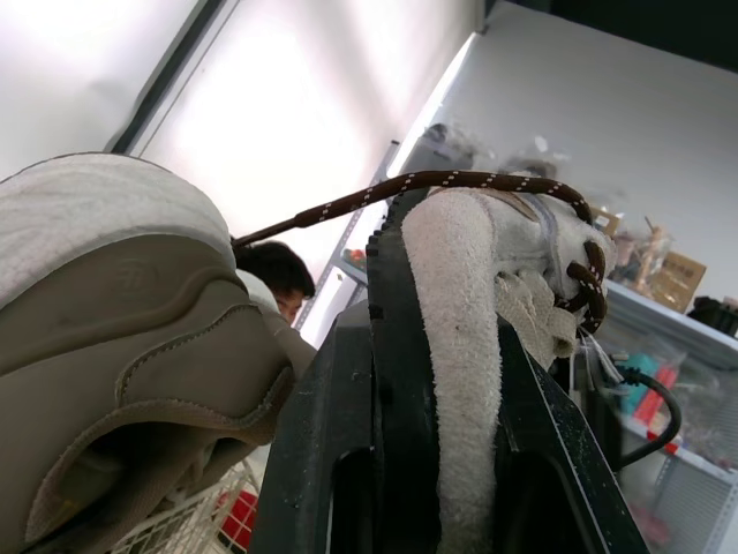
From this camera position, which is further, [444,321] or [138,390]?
[138,390]

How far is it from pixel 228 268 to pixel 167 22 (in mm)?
956

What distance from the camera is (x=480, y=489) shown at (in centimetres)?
5.7

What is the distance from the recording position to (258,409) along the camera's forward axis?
0.362 feet

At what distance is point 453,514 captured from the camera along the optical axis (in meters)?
0.058

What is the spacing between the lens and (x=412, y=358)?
6.5 centimetres

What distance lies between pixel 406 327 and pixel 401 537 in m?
0.028

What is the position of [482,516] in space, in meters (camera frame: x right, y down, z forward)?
(0.014, 0.030, 0.058)

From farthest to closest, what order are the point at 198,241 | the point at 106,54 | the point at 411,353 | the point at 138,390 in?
the point at 106,54 → the point at 198,241 → the point at 138,390 → the point at 411,353

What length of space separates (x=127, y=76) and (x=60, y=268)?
3.083 ft

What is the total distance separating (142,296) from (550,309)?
4.26 inches

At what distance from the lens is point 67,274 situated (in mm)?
123

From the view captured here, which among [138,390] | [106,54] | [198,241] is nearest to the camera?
[138,390]

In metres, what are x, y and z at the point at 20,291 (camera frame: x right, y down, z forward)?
(-0.092, 0.003, 0.119)

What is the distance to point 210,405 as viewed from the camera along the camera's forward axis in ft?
0.347

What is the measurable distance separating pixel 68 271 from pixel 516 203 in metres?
0.119

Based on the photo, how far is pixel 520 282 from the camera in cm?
10.7

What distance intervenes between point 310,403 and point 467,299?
0.027 metres

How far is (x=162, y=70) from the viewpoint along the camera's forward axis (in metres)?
0.913

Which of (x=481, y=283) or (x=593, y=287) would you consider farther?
(x=593, y=287)

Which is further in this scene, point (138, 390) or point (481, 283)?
point (138, 390)

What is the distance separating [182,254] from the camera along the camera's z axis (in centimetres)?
14.6

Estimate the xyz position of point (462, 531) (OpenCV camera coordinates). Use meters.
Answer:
(0.012, 0.032, 0.058)
